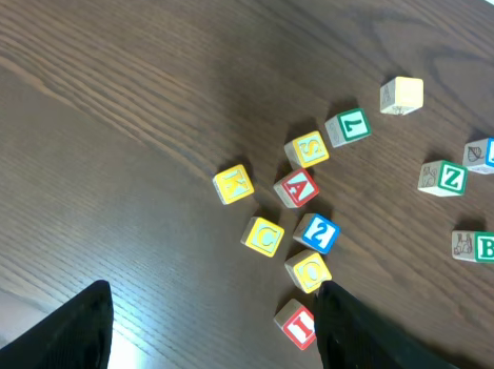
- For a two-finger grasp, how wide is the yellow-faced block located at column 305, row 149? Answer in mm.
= 37
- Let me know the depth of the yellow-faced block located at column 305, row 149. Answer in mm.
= 338
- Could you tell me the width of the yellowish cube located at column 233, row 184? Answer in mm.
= 32
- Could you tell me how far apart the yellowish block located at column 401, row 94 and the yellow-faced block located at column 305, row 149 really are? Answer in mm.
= 120
